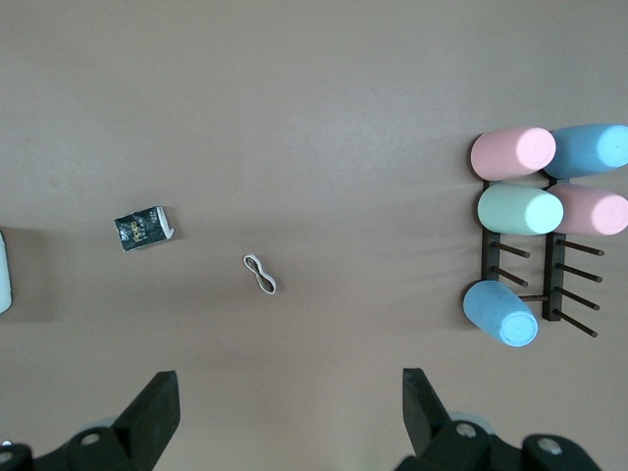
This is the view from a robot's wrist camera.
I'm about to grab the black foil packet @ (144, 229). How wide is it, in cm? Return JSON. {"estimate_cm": 5.4}
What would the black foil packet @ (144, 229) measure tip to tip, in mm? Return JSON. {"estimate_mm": 83}
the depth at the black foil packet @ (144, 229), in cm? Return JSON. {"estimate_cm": 59.8}
